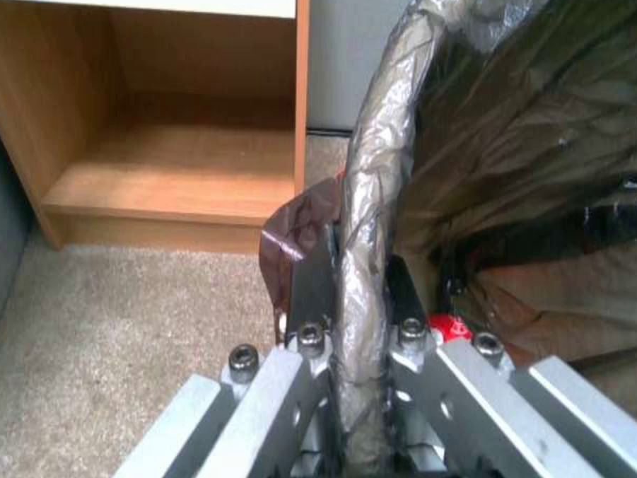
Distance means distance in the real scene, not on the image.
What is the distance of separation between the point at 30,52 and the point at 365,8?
0.517m

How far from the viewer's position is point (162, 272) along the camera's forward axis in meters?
0.509

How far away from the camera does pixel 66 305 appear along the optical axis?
0.459 meters

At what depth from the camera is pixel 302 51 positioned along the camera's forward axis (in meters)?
0.349

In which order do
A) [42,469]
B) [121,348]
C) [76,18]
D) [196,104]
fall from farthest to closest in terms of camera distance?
[196,104] > [76,18] > [121,348] > [42,469]

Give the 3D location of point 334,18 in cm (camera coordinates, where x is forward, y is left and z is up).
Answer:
(64.1, -3.0, 30.3)

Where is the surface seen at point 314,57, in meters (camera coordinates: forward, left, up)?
(0.690, 0.006, 0.268)

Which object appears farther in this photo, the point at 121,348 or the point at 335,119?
the point at 335,119

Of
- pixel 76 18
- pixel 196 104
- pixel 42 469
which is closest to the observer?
pixel 42 469

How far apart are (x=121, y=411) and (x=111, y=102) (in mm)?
457

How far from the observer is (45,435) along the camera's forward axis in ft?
1.191

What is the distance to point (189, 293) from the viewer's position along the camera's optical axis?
0.490m

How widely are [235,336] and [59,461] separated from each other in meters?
0.203

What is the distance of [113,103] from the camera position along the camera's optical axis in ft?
2.136

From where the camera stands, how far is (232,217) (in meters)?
0.503

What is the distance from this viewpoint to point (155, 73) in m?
0.689

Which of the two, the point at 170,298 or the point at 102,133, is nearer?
the point at 170,298

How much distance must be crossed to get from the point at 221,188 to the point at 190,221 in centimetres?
6.0

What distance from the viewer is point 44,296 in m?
0.463

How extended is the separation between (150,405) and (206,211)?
0.205 metres

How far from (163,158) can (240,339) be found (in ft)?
0.910

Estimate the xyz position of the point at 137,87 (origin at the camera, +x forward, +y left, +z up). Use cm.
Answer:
(70.1, 36.8, 23.1)

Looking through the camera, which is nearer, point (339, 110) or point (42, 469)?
point (42, 469)
